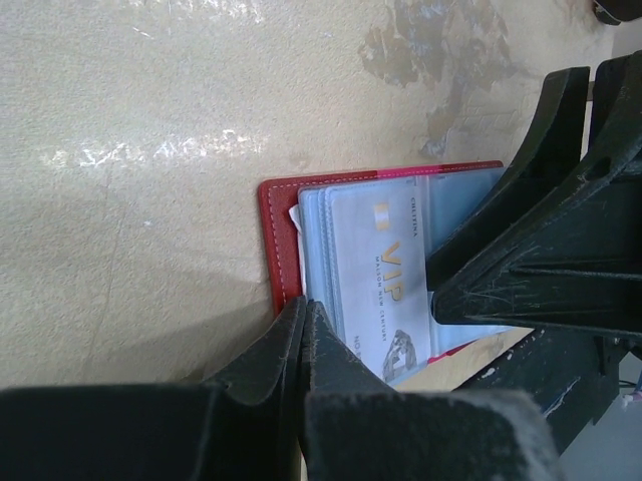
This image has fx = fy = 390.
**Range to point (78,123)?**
10.9 centimeters

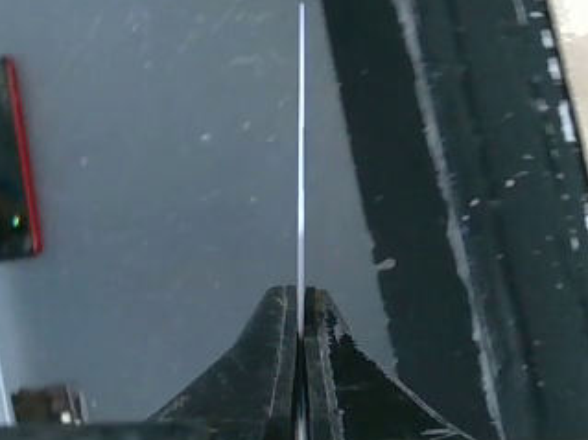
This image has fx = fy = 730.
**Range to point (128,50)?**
47.5 centimeters

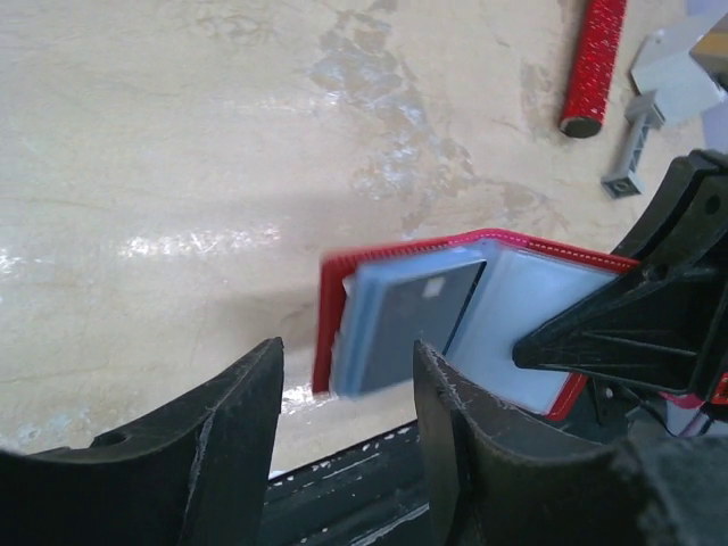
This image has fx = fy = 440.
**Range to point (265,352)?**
12.7 centimeters

